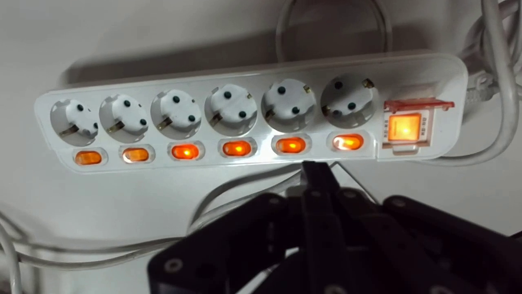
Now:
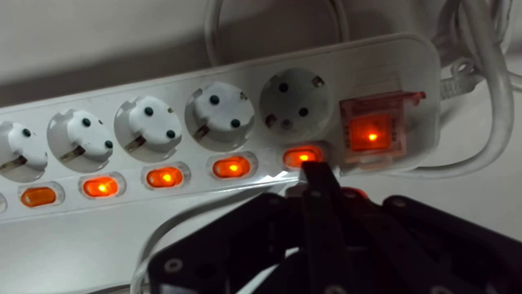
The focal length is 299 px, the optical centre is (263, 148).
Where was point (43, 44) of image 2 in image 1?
[142, 32]
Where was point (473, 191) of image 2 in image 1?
[478, 182]
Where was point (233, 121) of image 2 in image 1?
[294, 109]
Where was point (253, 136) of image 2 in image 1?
[311, 122]
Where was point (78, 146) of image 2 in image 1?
[167, 118]
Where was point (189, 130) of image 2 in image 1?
[262, 113]
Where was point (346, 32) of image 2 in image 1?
[390, 41]
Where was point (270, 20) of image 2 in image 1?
[329, 27]
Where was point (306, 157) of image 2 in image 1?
[351, 141]
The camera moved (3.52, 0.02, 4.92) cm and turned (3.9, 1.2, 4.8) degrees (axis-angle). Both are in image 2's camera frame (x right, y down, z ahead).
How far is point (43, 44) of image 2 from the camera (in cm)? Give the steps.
Match in image 1: (142, 32)
Lens distortion: small
Corrected for the turn = (142, 32) rotated by (-3.9, -1.2, -4.8) degrees = (129, 64)
Shift in x = 129 - 43 = 86 px
Pixels from centre = 129 - 263 = -134 px
Depth = (focal length × move right - pixels from centre × move ahead) / shift = (299 × 3.52 - (-134) × 4.92) / 86 = (1052.48 - (-659.28)) / 86 = 1711.76 / 86 = 19.9 cm
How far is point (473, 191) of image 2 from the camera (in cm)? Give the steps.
Match in image 1: (478, 182)
Lens distortion: small
Corrected for the turn = (478, 182) rotated by (-3.9, -1.2, -4.8) degrees = (473, 184)
Shift in y = 184 - 191 = -7 px, too small to triangulate
Estimated depth ≈ 24.6 cm
